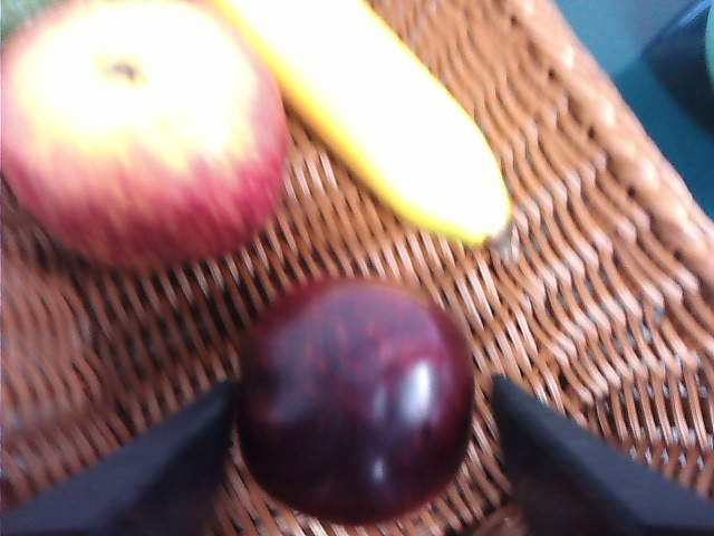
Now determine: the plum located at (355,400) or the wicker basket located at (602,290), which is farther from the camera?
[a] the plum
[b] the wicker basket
[b]
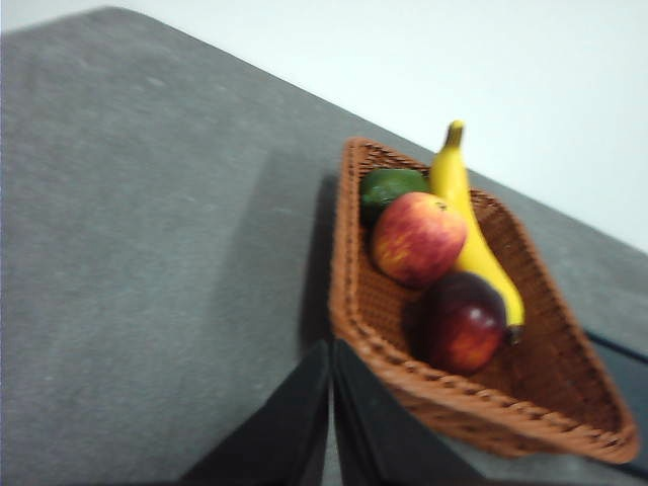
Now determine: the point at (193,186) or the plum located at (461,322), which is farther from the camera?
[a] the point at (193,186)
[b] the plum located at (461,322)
[a]
